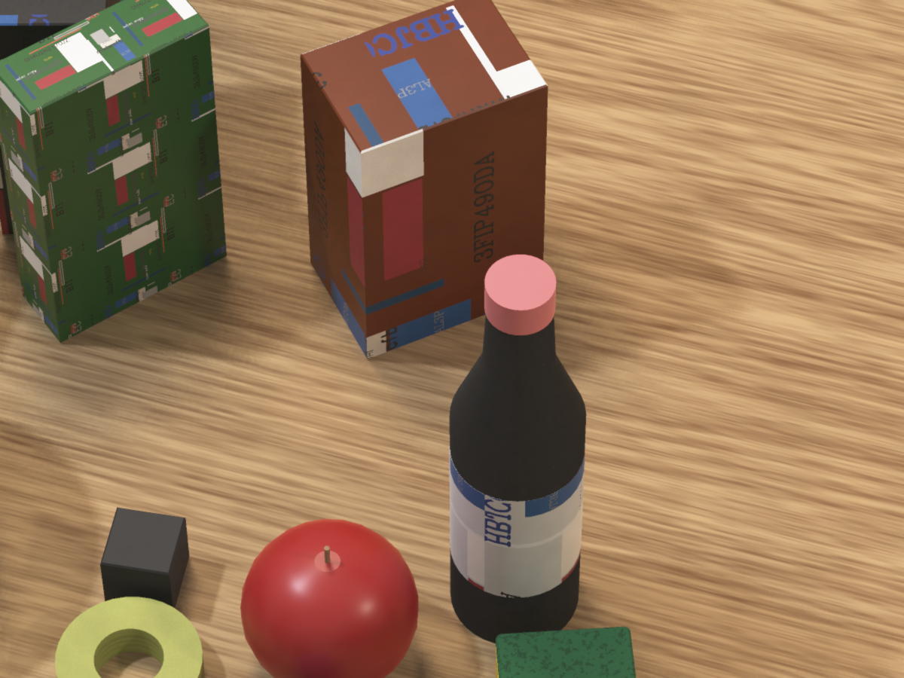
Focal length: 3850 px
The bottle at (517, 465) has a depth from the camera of 5 feet.
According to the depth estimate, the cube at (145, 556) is 6 feet from the camera.
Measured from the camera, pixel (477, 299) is 6 feet away.
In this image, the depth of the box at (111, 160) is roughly 6 feet.
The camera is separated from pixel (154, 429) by 6 feet.
